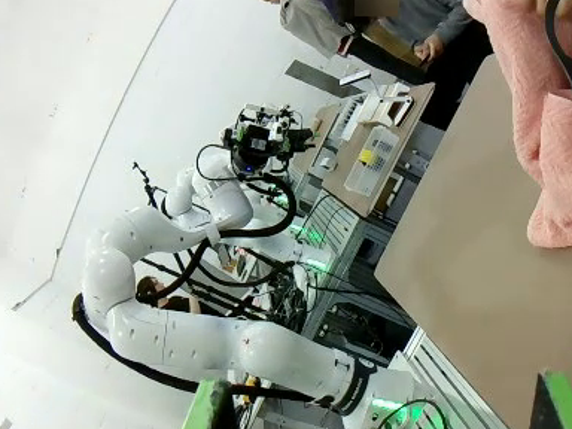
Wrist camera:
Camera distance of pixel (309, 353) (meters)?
1.028 m
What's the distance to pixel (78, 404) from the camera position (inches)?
108.5 in
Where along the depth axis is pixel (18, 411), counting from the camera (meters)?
2.435 m
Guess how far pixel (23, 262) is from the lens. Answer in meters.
3.956 m
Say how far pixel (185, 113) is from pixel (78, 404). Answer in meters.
2.113 m
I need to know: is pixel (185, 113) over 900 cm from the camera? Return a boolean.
false
